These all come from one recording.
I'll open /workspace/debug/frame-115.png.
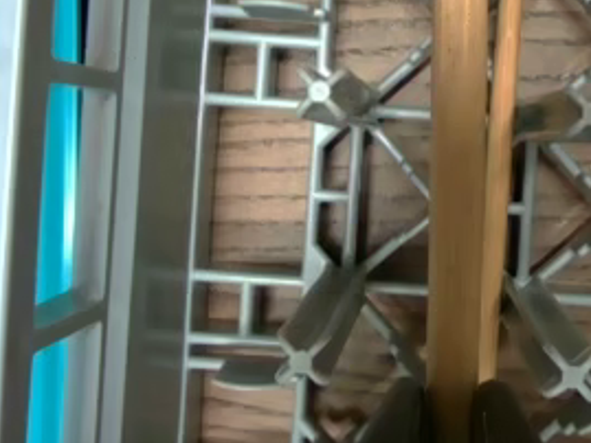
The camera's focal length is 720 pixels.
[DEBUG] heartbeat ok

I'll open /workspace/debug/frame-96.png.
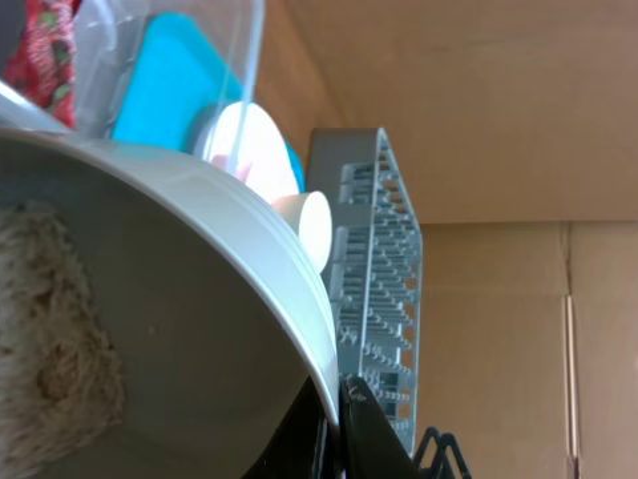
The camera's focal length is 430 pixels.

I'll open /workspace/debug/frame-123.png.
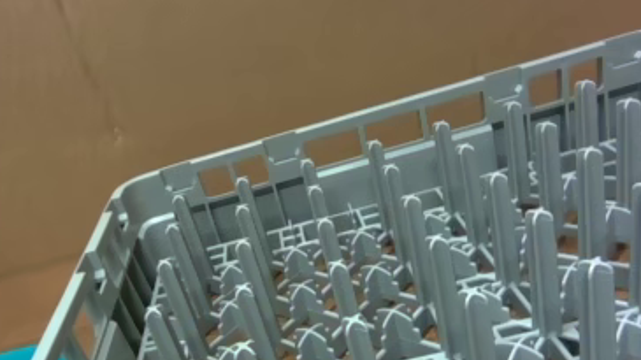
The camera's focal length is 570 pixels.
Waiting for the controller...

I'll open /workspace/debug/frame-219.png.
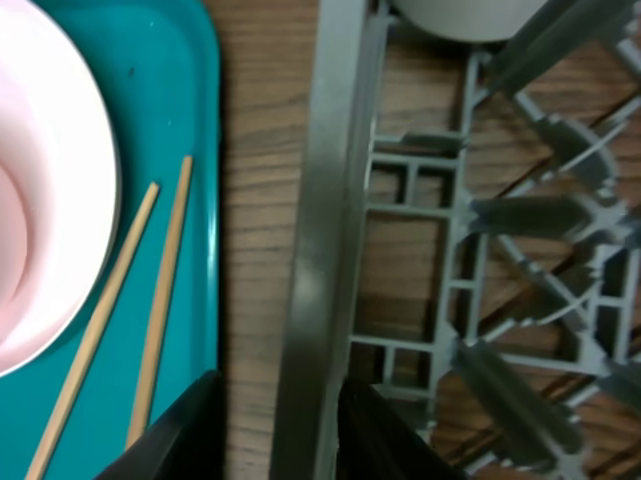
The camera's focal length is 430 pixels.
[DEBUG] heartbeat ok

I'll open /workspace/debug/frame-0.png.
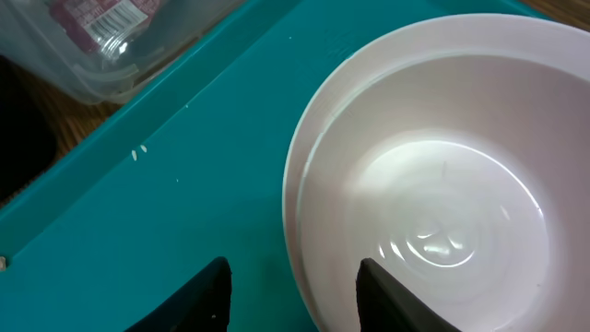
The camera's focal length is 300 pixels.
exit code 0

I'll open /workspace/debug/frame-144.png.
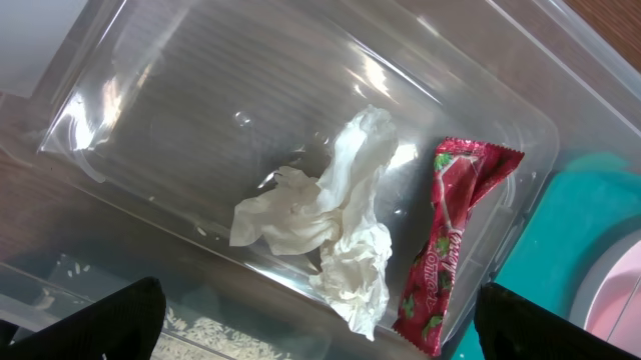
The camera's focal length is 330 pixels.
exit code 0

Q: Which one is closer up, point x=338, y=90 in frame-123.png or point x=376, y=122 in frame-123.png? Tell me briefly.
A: Should be point x=376, y=122 in frame-123.png.
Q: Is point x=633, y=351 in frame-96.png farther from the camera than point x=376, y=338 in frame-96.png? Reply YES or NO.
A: YES
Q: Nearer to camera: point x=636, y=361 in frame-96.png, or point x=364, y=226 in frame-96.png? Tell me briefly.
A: Point x=364, y=226 in frame-96.png.
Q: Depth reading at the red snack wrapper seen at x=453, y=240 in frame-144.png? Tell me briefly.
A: The camera is 0.197 m from the red snack wrapper seen at x=453, y=240 in frame-144.png.
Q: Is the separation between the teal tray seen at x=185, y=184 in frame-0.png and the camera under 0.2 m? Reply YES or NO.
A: YES
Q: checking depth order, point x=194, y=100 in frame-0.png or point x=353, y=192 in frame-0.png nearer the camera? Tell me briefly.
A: point x=353, y=192 in frame-0.png
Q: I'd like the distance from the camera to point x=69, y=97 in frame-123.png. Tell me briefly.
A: Somewhere near 0.553 m.
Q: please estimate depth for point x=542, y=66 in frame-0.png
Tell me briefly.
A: About 0.146 m.
